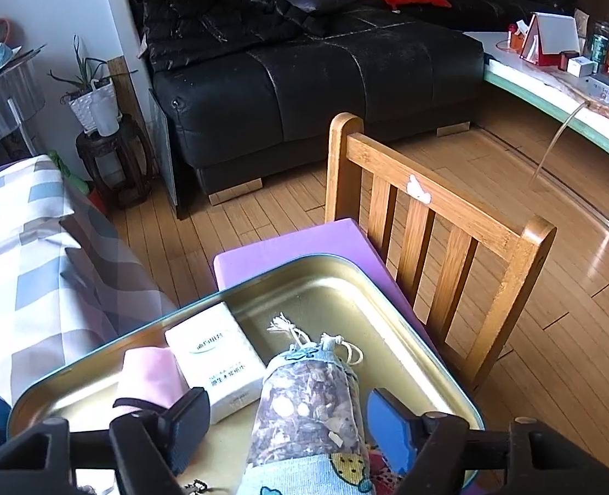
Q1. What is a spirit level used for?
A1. A spirit level is used to check whether a surface is level or upright.

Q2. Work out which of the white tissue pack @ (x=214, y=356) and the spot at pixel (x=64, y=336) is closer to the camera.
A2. the white tissue pack @ (x=214, y=356)

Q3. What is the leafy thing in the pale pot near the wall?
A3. A potted plant

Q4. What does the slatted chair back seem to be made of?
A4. Wood

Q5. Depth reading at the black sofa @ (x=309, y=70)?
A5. about 96.3 cm

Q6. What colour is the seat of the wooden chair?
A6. The chair's seat is purple.

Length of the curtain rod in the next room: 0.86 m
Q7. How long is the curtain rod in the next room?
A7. 0.86 m

